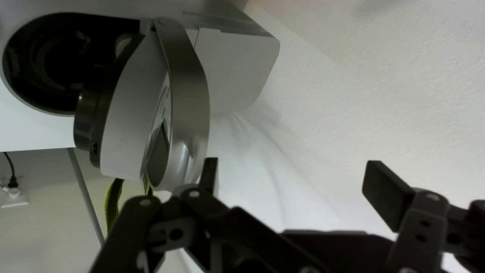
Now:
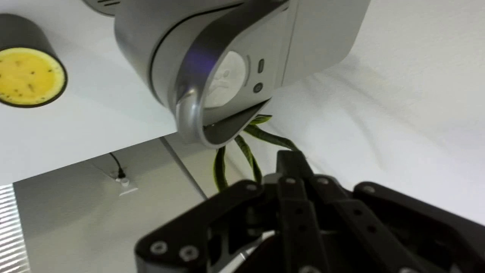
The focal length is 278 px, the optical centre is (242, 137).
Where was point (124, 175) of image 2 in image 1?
[16, 185]
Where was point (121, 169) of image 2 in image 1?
[15, 178]
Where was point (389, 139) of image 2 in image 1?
[294, 196]
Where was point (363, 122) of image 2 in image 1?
[275, 176]
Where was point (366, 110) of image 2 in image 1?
[279, 164]
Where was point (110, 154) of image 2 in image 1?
[7, 158]
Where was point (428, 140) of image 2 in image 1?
[325, 202]
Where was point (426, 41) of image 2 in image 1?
[333, 112]
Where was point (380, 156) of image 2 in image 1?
[285, 211]
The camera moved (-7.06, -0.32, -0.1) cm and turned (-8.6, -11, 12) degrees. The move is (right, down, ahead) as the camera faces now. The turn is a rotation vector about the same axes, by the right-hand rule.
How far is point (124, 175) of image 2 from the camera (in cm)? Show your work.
In image 1: (16, 185)
Lens distortion: small
With the camera's turn undone = (16, 185) rotated by (8.6, 11, -12) degrees = (105, 174)
Disparity in x = 105 - 124 = -19 px
Pixels from centre = 105 - 242 = -137 px
Depth = (focal length * move right - pixels from centre * move ahead) / disparity = (278 * (-7.06) - (-137) * (-0.1)) / (-19) = (-1962.68 - 13.7) / (-19) = -1976.38 / (-19) = 104.0 cm
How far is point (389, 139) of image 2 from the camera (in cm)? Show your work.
In image 1: (294, 196)
Lens distortion: small
With the camera's turn undone = (294, 196) rotated by (8.6, 11, -12) degrees = (358, 138)
Disparity in x = 358 - 389 = -31 px
Pixels from centre = 358 - 242 = 116 px
Depth = (focal length * move right - pixels from centre * move ahead) / disparity = (278 * (-7.06) - 116 * (-0.1)) / (-31) = (-1962.68 - (-11.6)) / (-31) = -1951.08 / (-31) = 62.9 cm
